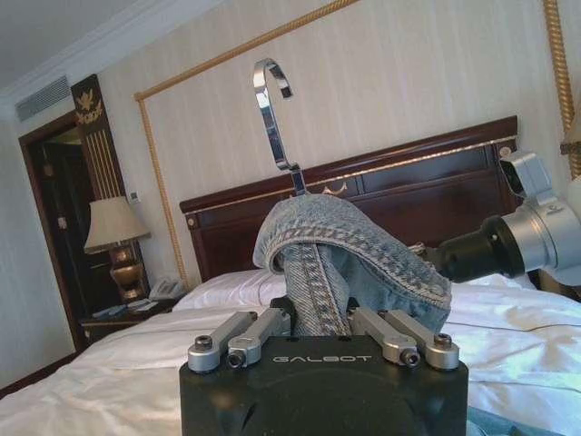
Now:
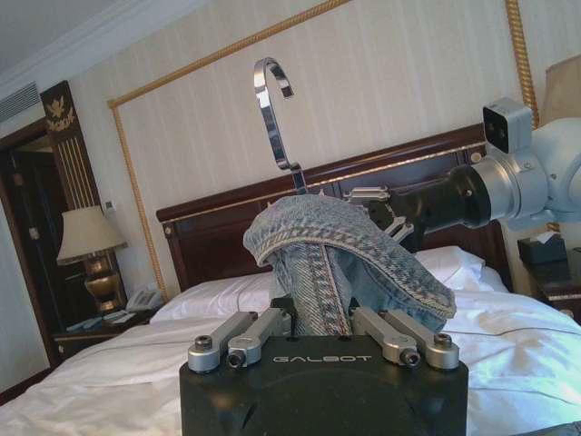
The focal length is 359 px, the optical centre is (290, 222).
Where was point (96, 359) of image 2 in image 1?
[122, 343]
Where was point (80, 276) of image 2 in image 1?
[106, 265]
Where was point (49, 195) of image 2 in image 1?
[77, 186]
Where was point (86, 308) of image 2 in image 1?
[111, 296]
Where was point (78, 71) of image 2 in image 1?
[106, 65]
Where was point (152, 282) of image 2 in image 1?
[175, 272]
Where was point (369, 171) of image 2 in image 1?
[393, 165]
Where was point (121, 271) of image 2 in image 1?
[144, 260]
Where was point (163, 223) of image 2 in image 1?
[186, 215]
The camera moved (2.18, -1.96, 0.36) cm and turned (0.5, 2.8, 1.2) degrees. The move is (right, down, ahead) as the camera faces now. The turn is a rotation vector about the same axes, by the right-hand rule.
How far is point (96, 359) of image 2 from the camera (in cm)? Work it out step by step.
Match in image 1: (122, 343)
Lens distortion: small
Without the rotation = (122, 343) rotated by (-0.5, -2.8, -1.2) degrees = (102, 353)
Shift in x = 102 - 96 = 6 px, too small to triangulate
Estimated depth ≈ 138.6 cm
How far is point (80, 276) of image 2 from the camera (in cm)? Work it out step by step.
Match in image 1: (106, 265)
Lens distortion: small
Without the rotation = (106, 265) rotated by (-0.5, -2.8, -1.2) degrees = (84, 274)
Shift in x = 84 - 80 = 4 px, too small to triangulate
Estimated depth ≈ 347.9 cm
